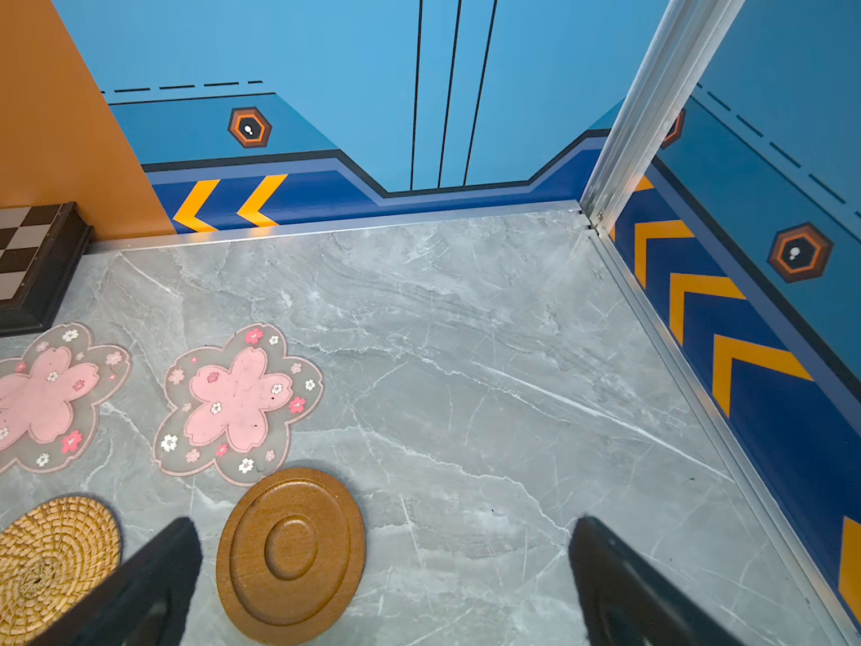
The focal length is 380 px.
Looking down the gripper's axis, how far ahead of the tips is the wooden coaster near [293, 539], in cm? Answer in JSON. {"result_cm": 12.8}
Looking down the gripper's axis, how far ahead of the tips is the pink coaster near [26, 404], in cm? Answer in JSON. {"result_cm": 22.8}
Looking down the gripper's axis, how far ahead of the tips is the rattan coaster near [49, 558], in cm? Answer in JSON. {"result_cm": 12.0}
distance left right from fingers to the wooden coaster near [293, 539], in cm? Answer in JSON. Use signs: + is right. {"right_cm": -6.7}
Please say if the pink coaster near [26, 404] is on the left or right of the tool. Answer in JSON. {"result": "left"}
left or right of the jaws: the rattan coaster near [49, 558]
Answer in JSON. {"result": "left"}
